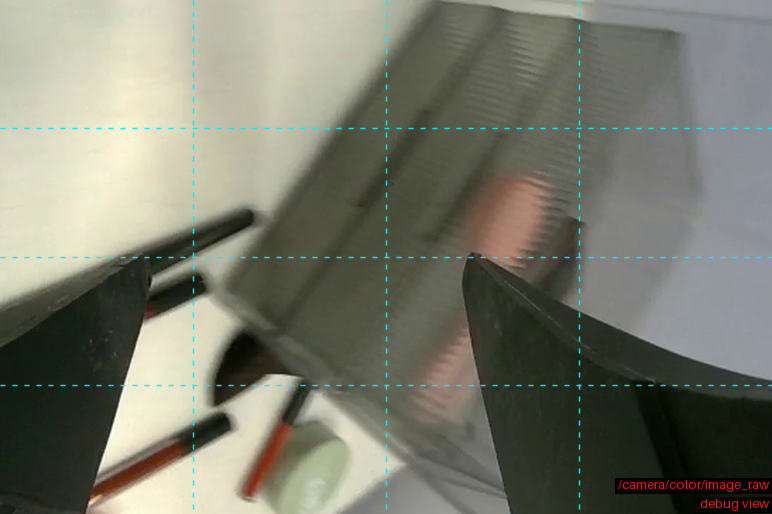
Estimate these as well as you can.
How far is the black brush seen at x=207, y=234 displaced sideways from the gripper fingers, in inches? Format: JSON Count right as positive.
{"right_in": -2.3}
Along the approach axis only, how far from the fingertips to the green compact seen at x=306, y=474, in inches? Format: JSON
{"value_in": 1.0}
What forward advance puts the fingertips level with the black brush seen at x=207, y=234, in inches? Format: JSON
{"value_in": 3.6}
